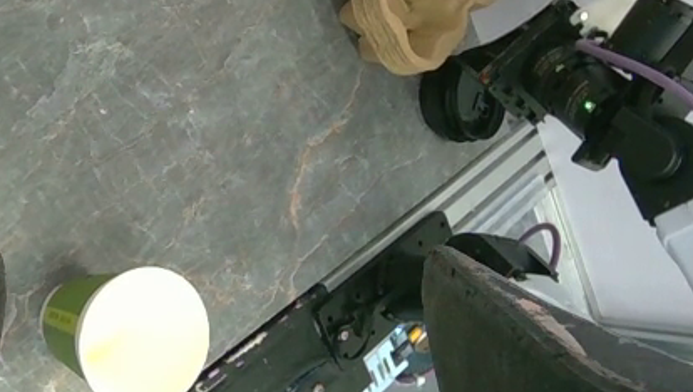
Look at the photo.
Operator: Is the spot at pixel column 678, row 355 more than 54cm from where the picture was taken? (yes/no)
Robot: yes
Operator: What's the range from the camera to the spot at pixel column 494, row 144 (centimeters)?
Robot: about 87.3cm
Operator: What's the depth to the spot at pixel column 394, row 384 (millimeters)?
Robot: about 744mm
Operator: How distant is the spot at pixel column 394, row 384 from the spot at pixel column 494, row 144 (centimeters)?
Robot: about 30.3cm
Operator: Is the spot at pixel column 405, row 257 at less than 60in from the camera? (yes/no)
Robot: yes
